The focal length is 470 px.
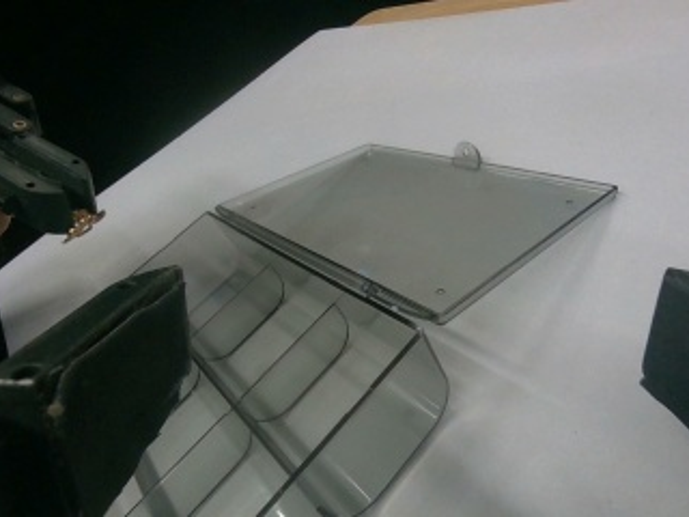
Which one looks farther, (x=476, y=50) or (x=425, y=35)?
(x=425, y=35)

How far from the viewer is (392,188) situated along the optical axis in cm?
29.6

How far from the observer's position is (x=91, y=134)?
0.738 m

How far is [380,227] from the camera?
0.899ft

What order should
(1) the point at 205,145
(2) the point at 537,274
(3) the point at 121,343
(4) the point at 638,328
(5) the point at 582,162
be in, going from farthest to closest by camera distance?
(1) the point at 205,145 > (5) the point at 582,162 > (2) the point at 537,274 > (4) the point at 638,328 > (3) the point at 121,343

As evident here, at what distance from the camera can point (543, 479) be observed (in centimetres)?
14.3

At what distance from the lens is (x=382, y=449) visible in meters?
0.153

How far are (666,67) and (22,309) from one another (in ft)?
1.701

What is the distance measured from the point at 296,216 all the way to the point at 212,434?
6.11 inches

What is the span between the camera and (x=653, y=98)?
24.8 centimetres

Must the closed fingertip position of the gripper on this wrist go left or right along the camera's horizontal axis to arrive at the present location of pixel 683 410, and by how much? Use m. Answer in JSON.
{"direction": "right", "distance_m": 0.039}

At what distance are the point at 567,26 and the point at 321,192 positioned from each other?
0.228 m

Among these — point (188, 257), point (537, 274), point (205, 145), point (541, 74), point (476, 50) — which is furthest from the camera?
point (205, 145)

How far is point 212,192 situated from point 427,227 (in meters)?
0.232

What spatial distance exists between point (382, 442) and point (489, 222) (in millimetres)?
130

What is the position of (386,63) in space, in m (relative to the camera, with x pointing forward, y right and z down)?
(0.456, 0.041, -0.191)

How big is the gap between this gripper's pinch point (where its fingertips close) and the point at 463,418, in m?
0.083

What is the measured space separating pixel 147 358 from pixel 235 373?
17.2 centimetres

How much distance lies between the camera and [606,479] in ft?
0.444

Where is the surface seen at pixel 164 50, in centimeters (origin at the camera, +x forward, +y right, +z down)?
(73.3, -27.7, -32.1)

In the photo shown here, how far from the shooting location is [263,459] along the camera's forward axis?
0.194 metres

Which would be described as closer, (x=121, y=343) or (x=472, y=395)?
(x=121, y=343)

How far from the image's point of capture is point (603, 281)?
18.3 cm

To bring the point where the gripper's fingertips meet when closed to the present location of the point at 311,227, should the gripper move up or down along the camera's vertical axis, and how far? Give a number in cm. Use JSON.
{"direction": "up", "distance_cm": 2.7}

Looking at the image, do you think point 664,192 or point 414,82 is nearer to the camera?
point 664,192

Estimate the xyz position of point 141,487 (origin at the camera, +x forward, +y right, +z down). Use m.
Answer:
(0.212, -0.090, 0.102)

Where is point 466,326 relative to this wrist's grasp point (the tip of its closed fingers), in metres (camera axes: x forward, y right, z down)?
(0.085, 0.037, 0.022)
